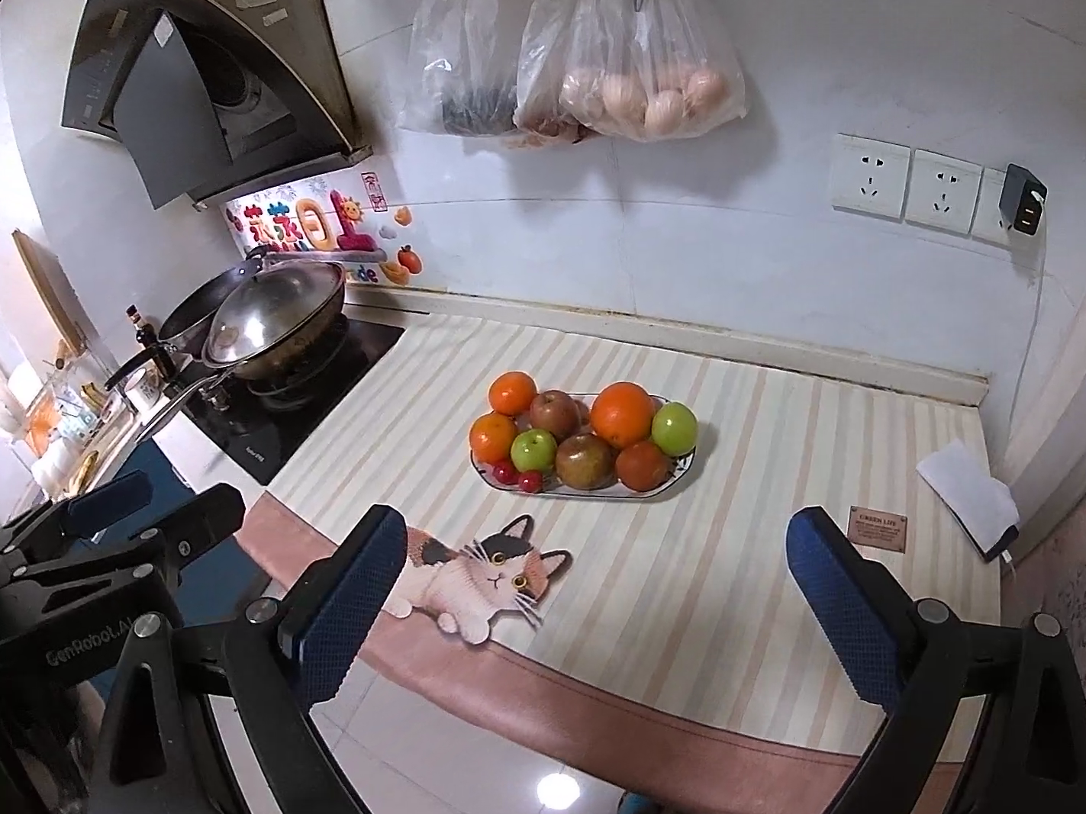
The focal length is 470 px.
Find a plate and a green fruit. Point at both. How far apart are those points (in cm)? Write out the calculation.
Plate: at (553, 490), depth ≈ 53.9 cm
Green fruit: at (676, 428), depth ≈ 50.6 cm
Difference in the image plane ≈ 15.6 cm
Depth difference = 53.9 - 50.6 = 3.3 cm
Straight-line distance = √(difference in the image plane² + depth difference²) = √(15.6² + 3.3²) = 15.9 cm
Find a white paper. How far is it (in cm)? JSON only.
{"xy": [981, 503], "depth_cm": 40.4}
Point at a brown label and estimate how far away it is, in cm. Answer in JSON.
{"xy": [884, 531], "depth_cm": 43.2}
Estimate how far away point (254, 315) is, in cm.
61.8
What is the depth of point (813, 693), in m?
0.326
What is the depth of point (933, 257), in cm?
44.1
